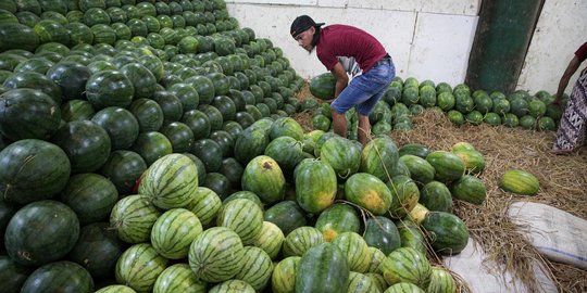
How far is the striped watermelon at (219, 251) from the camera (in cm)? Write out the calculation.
Opposite edges: (187, 254), (244, 254)
Physical size: about 24.1 cm
Apparent size = 244 - 187 = 57 px
Focal length: about 350 px
Distance from the camera = focal length * physical size / apparent size = 350 * 24.1 / 57 = 148.0 cm
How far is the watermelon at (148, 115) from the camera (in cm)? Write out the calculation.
Opposite edges: (129, 110), (162, 110)
Physical size: about 21.4 cm
Apparent size = 162 - 129 = 33 px
Distance from the camera = focal length * physical size / apparent size = 350 * 21.4 / 33 = 227.0 cm
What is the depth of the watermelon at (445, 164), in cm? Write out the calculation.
Opposite edges: (427, 160), (463, 160)
Physical size: about 29.9 cm
Apparent size = 463 - 427 = 36 px
Distance from the camera = focal length * physical size / apparent size = 350 * 29.9 / 36 = 290.7 cm
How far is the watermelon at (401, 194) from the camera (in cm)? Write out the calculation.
Opposite edges: (401, 175), (401, 218)
Physical size: about 29.1 cm
Apparent size = 218 - 175 = 43 px
Distance from the camera = focal length * physical size / apparent size = 350 * 29.1 / 43 = 236.9 cm
